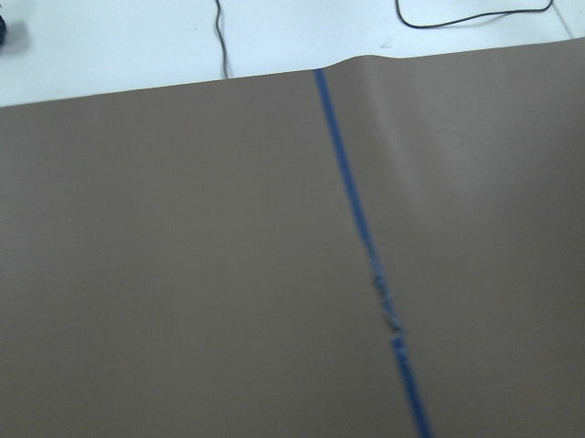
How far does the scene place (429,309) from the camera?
35.5 cm

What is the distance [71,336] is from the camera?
33.2 centimetres

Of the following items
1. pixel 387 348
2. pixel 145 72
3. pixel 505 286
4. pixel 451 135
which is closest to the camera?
pixel 387 348

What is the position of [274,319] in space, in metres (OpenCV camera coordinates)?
(-0.015, 0.080, 0.345)

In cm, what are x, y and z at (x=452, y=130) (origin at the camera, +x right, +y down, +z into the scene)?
(15.9, -9.0, 42.4)

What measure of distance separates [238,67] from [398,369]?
1.233 ft

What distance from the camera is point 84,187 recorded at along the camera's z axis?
0.38 metres

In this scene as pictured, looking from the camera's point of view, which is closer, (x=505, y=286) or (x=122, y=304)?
(x=122, y=304)

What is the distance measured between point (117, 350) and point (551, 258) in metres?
0.38

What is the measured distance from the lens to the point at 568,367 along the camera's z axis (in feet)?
1.13

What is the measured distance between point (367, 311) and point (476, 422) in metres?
0.12

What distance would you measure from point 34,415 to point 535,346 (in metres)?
0.39

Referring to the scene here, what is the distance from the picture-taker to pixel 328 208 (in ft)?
1.26

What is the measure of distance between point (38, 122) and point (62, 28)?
0.593ft

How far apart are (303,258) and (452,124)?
0.684ft

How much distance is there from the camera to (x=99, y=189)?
1.240 feet

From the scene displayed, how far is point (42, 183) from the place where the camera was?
37.7 centimetres

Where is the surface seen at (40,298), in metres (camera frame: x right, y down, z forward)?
(-0.202, 0.062, 0.340)

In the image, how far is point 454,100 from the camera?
1.436 feet

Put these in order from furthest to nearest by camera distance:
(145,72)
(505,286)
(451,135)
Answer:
(145,72) > (451,135) > (505,286)

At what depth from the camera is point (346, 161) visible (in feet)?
1.33

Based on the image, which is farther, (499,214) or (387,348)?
(499,214)

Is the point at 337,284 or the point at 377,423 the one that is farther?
the point at 337,284
